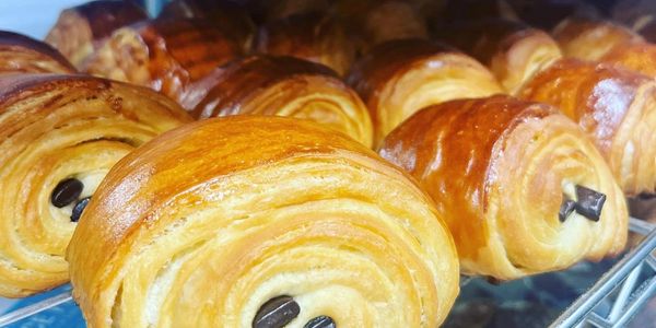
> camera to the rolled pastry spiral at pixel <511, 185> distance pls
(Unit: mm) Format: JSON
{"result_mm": 350}
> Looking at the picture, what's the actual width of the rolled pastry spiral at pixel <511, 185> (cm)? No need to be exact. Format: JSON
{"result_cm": 7}
